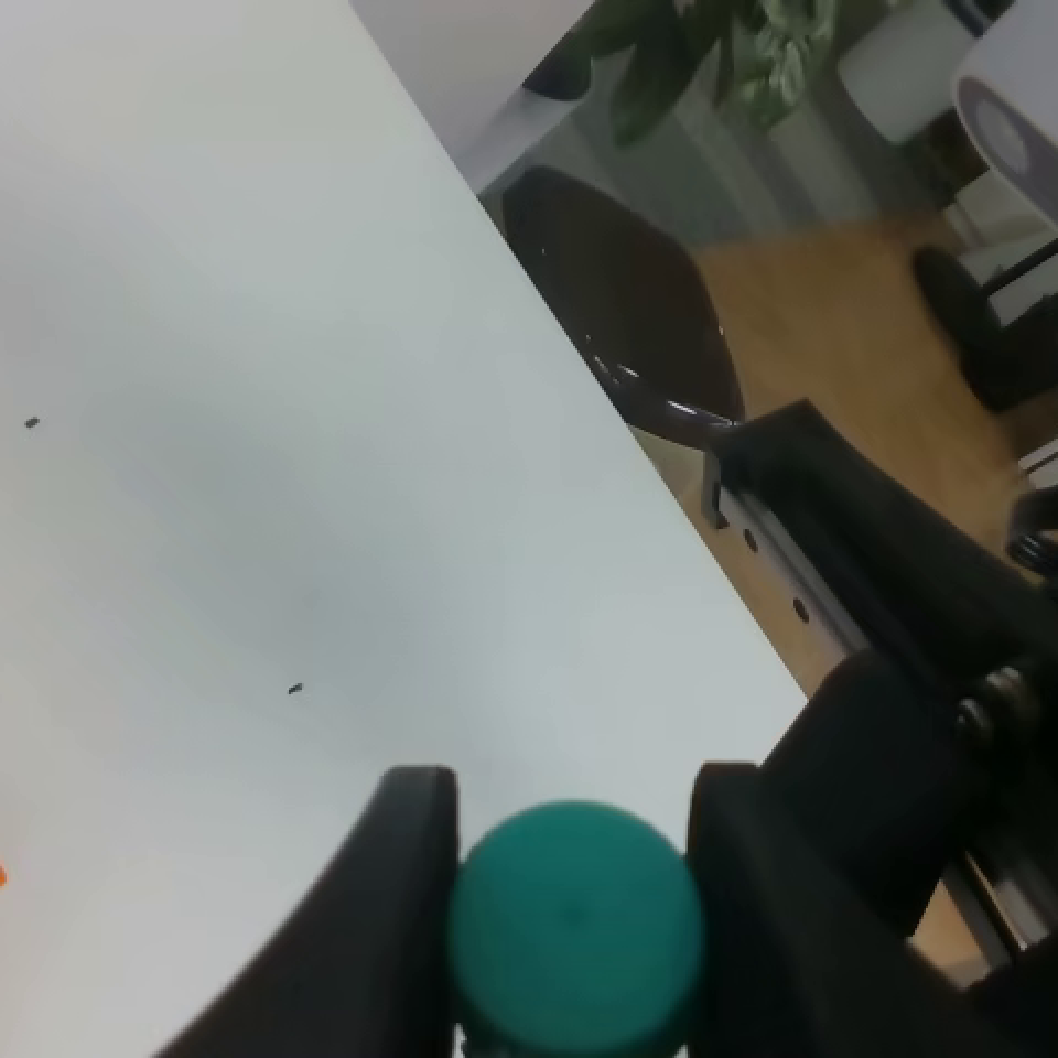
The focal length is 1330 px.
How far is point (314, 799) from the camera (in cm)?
34.8
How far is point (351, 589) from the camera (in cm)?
39.3
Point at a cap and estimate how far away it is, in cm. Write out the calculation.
Pixel: (576, 931)
Endpoints: (448, 929), (702, 929)
Size in the image = 702 - 448 = 254 px
Actual size: about 2.0 cm
Depth = focal length * actual size / size in the image = 1330 * 2.0 / 254 = 10.5 cm
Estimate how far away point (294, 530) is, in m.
0.388
